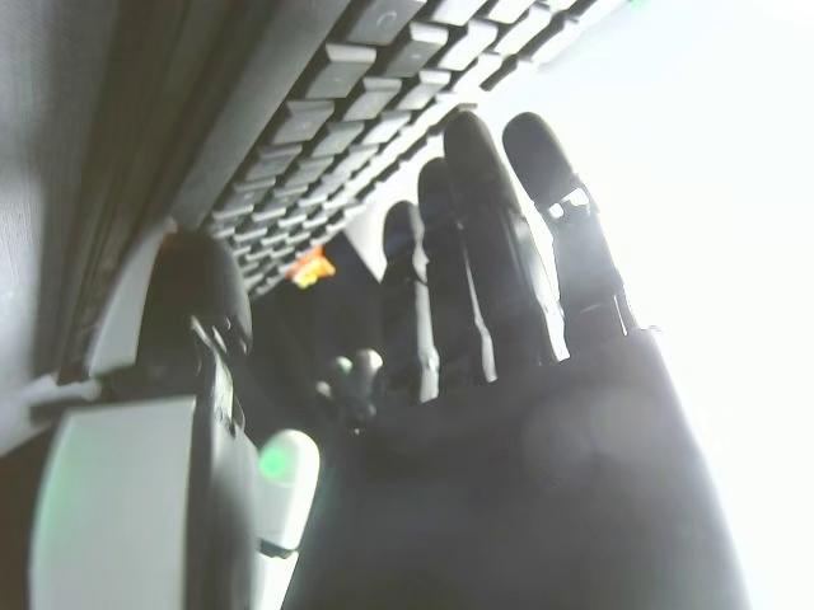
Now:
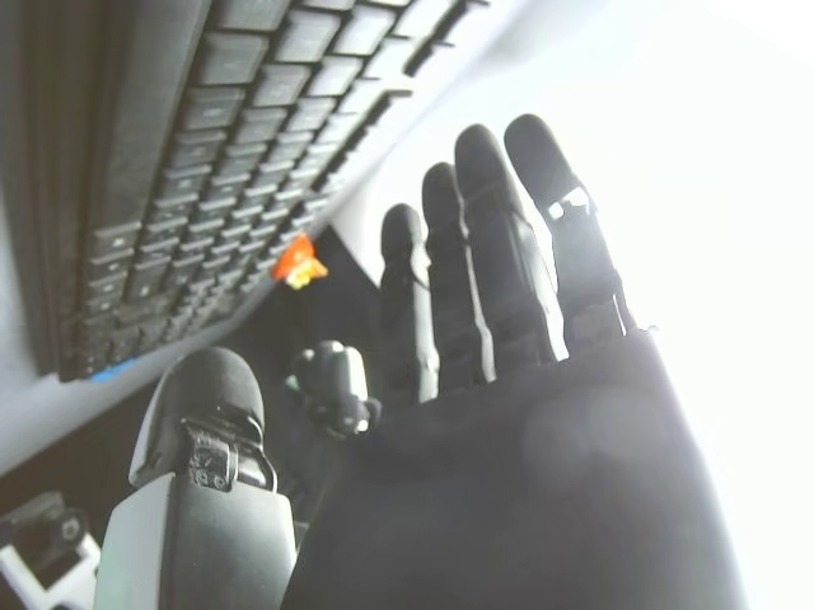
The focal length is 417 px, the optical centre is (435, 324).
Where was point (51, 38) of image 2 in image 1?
[164, 41]
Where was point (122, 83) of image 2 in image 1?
[231, 95]
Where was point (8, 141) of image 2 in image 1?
[70, 146]
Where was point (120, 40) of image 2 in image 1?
[244, 48]
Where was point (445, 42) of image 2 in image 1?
[528, 59]
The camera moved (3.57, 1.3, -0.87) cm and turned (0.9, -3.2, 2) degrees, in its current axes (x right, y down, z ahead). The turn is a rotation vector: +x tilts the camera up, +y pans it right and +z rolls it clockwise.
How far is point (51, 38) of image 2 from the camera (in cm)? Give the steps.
Match in image 1: (164, 41)
Lens distortion: too large to triangulate
Depth ≈ 8.5 cm
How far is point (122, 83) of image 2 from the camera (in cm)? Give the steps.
Match in image 1: (231, 95)
Lens distortion: small
Without the rotation = (231, 95) rotated by (-0.9, 3.2, -2) degrees = (253, 116)
Shift in x = 253 - 122 = 131 px
Pixels from centre = 253 - 435 = -182 px
Depth = (focal length · move right - pixels from centre · move ahead) / shift = (417 · 3.57 - (-182) · (-0.87)) / 131 = (1488.69 - 158.34) / 131 = 1330.35 / 131 = 10.2 cm
